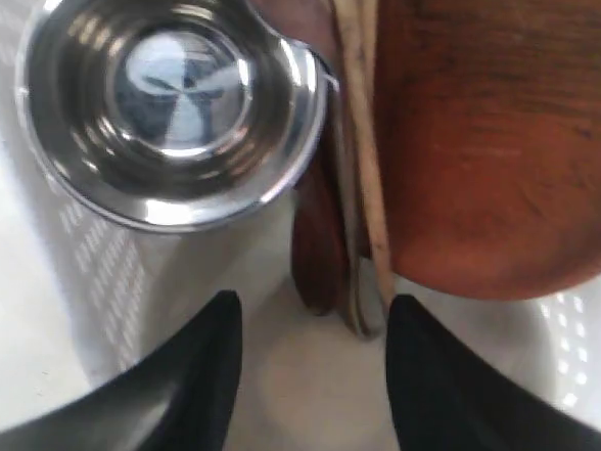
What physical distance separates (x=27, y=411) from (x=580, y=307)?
215 mm

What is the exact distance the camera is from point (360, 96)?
0.132 m

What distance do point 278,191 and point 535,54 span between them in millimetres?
71

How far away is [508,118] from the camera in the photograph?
0.439ft

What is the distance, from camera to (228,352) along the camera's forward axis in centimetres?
10.2

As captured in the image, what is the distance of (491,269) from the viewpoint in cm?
15.8

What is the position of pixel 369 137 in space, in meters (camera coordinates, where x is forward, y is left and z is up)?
(0.140, -0.019, 0.025)

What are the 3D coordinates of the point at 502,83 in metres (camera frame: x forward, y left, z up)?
(0.130, -0.052, 0.037)

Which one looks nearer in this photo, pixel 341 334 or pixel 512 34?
pixel 512 34

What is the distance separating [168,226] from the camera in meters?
0.125

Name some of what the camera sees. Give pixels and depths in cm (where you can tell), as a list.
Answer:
- wooden spoon (319,255): 19.4 cm
- brown plate (498,131): 13.8 cm
- steel cup (176,91)

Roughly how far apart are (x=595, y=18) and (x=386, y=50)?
53 millimetres

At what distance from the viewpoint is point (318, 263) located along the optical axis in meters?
0.198

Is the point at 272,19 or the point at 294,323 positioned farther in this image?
the point at 294,323

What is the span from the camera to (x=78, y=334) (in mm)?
201

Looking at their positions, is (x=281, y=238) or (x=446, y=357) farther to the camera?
(x=281, y=238)

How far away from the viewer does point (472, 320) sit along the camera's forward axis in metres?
0.211

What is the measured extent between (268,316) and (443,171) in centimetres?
10.4
